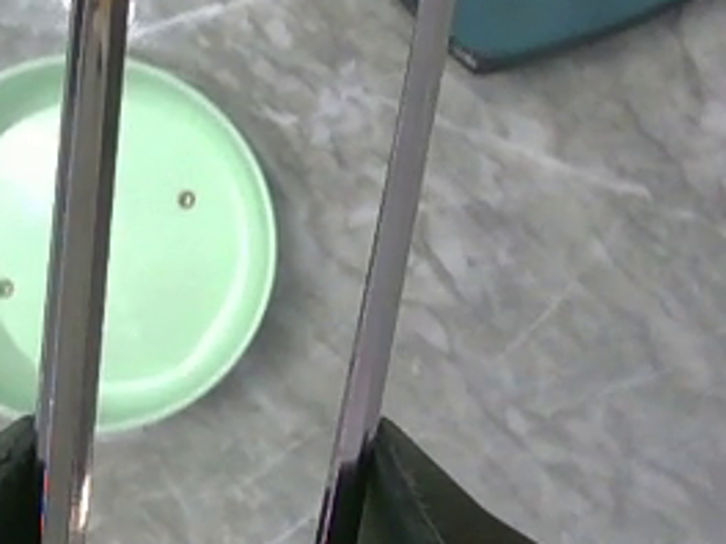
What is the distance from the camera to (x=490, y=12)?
0.983 ft

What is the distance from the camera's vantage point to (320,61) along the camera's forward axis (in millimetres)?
328

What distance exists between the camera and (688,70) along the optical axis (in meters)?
0.32

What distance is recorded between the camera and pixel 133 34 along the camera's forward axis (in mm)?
331

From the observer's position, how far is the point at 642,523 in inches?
14.03

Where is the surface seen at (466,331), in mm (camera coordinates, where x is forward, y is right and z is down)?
(345, 31, 19)

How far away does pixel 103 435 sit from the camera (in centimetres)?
36.4

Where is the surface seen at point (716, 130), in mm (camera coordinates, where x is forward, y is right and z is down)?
(324, 100, -40)

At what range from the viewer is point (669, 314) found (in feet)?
1.11

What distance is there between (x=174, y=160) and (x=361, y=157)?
5.8cm

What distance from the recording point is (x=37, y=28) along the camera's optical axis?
13.11 inches

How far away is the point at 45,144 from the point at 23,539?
22.6cm

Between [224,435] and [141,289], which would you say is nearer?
[141,289]

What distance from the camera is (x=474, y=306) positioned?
0.34m

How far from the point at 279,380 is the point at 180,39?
114 millimetres

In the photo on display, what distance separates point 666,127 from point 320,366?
0.13 metres

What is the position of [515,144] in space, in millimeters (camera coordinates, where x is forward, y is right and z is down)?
(329, 44, -38)

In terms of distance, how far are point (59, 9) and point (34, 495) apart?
0.24 meters
